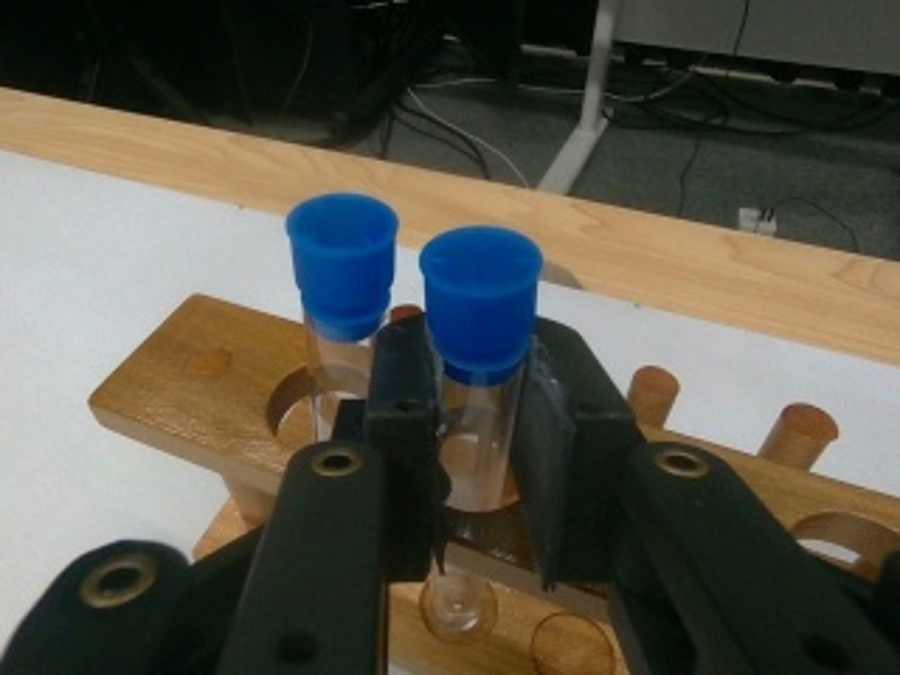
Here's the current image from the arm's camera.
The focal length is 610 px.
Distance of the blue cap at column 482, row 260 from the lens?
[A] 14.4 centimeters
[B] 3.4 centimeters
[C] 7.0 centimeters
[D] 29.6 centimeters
[C]

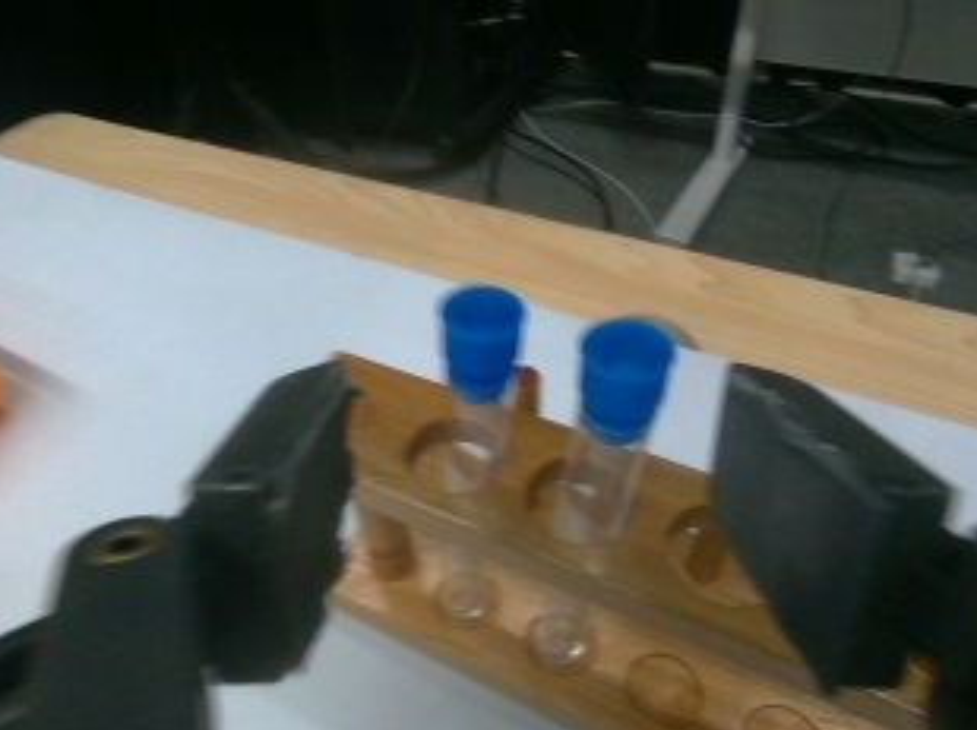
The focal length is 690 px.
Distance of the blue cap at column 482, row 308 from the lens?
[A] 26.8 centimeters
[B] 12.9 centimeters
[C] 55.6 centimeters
[B]

